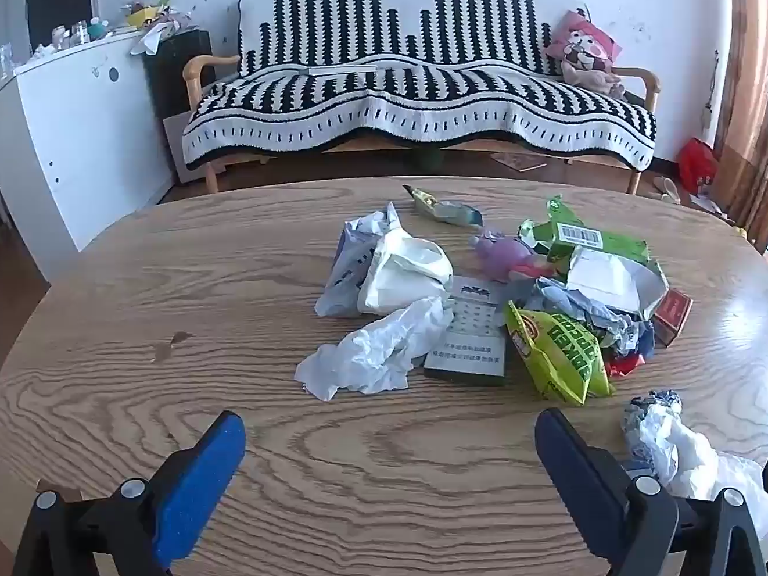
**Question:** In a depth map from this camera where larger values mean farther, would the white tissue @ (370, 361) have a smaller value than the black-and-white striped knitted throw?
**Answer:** yes

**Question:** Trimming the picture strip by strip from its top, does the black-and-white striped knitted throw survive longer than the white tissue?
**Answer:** no

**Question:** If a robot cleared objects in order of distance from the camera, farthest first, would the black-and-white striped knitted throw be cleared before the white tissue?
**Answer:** yes

